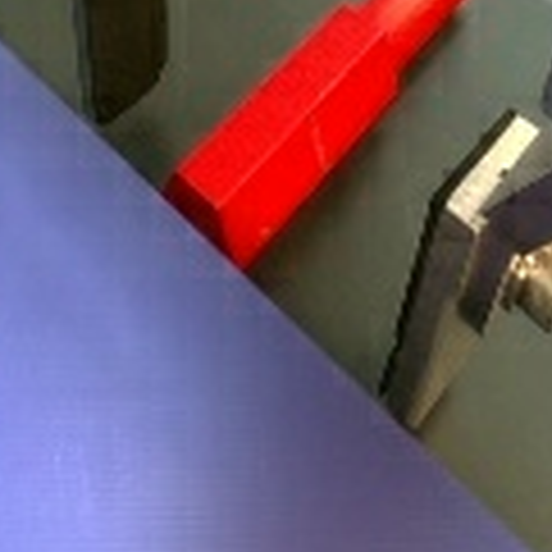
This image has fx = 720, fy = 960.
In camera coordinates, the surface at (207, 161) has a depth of 0.143 m.
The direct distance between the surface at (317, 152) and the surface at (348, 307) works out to 0.025 m.
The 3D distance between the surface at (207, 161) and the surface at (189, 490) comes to 0.079 m.
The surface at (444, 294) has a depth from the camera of 0.118 m.
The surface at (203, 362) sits 0.078 m from the camera.
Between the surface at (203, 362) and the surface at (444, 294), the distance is 0.054 m.
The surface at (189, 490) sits 0.071 m from the camera.
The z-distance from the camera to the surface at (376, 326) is 0.150 m.
